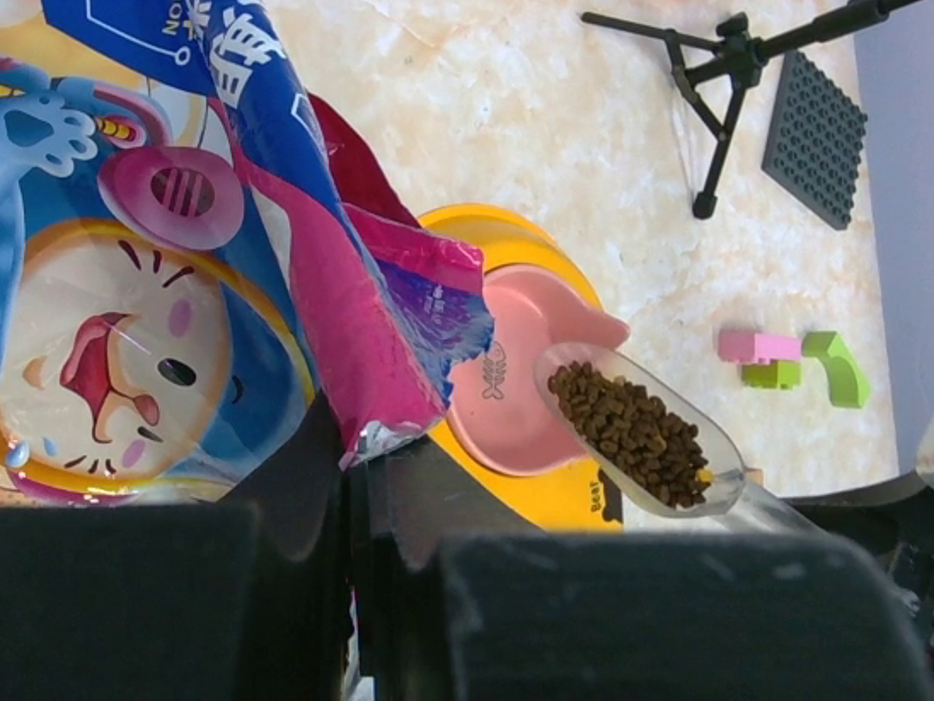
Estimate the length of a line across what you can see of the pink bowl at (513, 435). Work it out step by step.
Physical size: about 12.7 cm
Opposite edges: (498, 472), (565, 282)
Size in the image = sqrt((565 - 498)^2 + (472 - 282)^2) = 201 px
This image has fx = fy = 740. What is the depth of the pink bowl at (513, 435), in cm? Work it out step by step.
Depth = focal length * physical size / size in the image = 740 * 12.7 / 201 = 46.8 cm
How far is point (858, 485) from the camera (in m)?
0.70
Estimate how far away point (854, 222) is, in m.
0.73
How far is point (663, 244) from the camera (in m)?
0.58
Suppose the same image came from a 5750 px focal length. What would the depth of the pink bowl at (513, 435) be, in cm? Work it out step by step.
Depth = focal length * physical size / size in the image = 5750 * 12.7 / 201 = 363.3 cm
